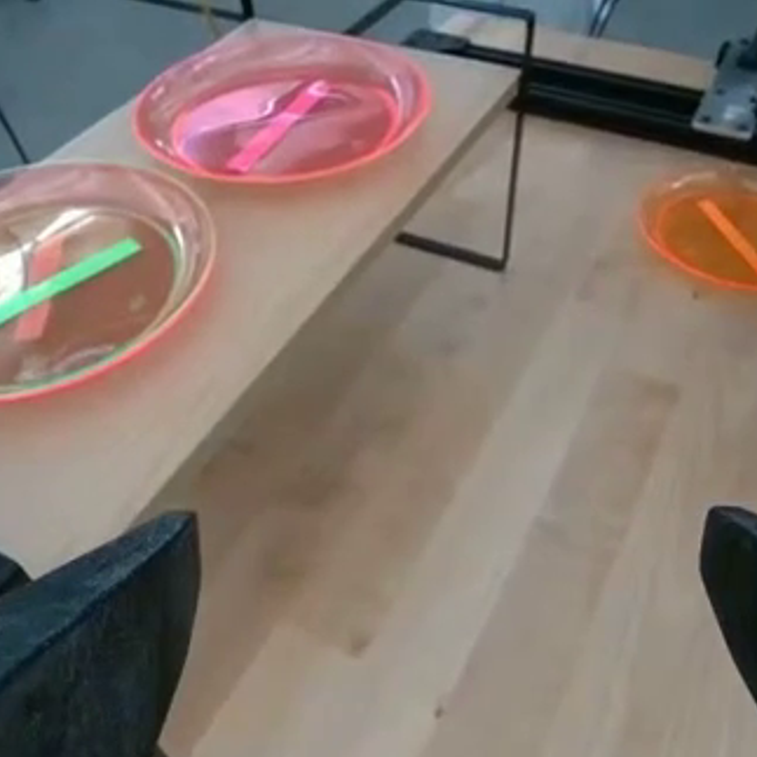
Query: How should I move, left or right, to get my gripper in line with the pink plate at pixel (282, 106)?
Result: I'd say left.
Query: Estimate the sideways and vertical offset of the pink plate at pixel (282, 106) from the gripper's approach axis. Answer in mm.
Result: Go 69 millimeters to the left and 76 millimeters up.
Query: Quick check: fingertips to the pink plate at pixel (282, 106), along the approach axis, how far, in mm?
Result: Roughly 356 millimeters.
